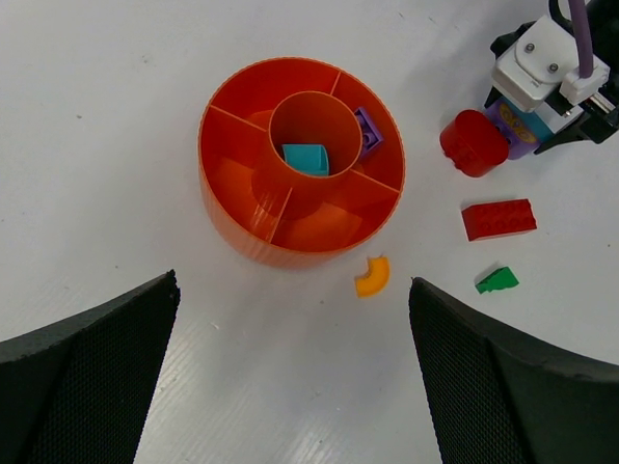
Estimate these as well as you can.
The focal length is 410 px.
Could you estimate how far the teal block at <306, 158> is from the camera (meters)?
~0.297 metres.
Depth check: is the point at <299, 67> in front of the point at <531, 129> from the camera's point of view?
Yes.
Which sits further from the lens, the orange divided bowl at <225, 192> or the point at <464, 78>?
The point at <464, 78>.
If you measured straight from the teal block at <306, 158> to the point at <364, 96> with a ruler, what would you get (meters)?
~0.067 metres.
